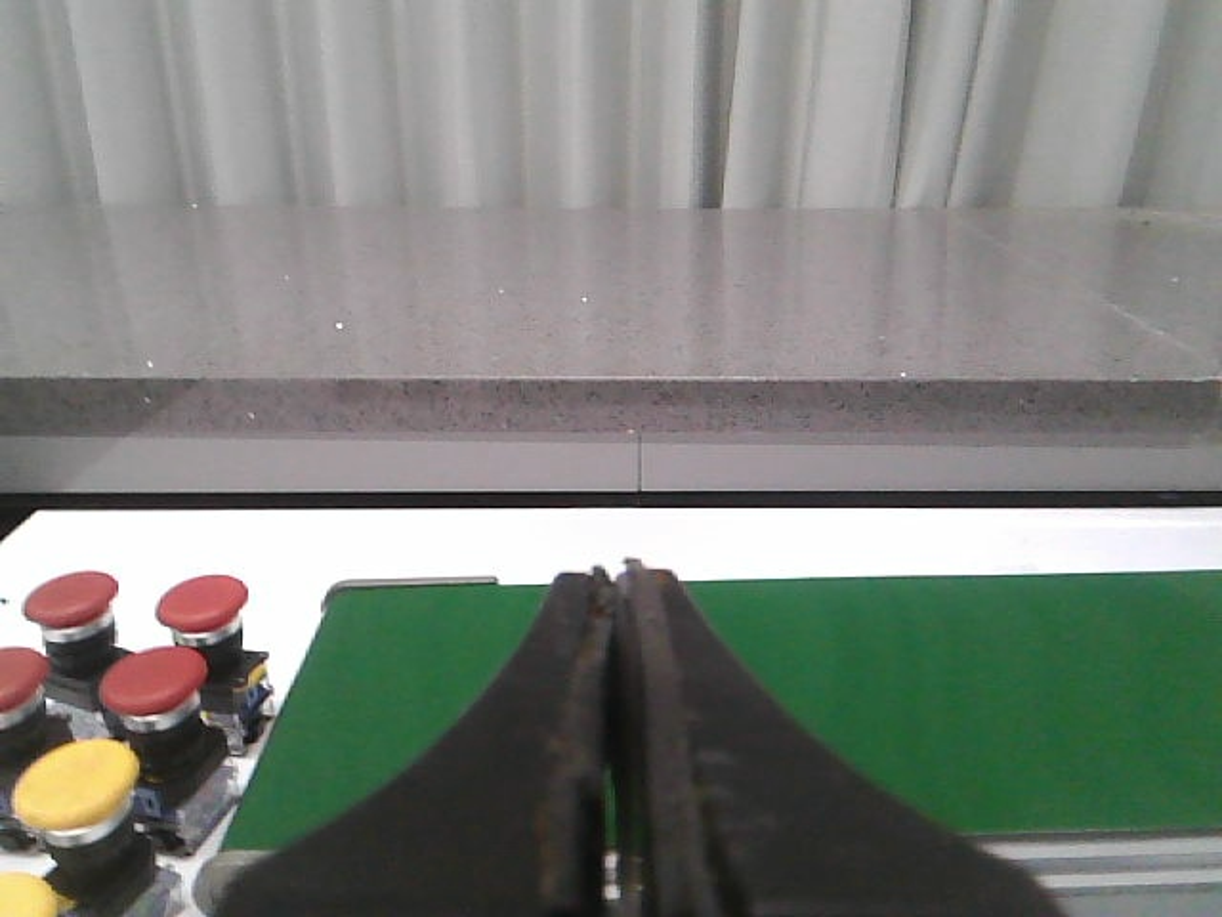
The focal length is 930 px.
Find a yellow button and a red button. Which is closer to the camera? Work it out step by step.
Yellow button: pixel (79, 784), depth ≈ 31.6 cm
Red button: pixel (149, 682), depth ≈ 36.3 cm
Depths: 31.6 < 36.3
Answer: yellow button
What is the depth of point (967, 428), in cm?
62.2
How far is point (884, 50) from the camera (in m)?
1.17
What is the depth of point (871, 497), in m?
0.65
